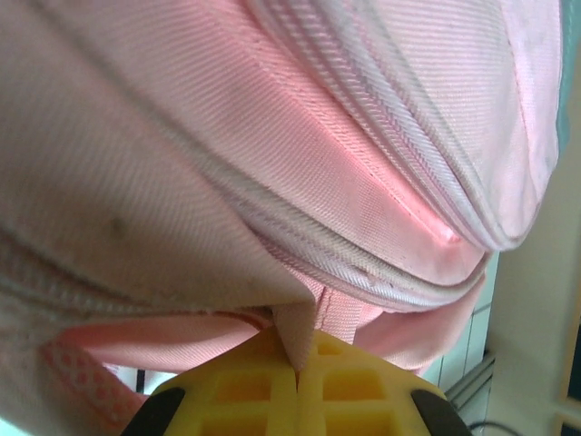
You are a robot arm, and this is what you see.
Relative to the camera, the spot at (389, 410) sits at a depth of 0.059 meters.
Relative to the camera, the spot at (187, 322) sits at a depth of 0.096 meters.
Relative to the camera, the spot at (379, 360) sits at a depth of 0.075 meters.
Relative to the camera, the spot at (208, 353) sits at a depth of 0.102 meters.
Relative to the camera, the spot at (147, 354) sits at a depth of 0.094 meters.
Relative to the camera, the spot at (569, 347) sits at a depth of 0.593 meters.
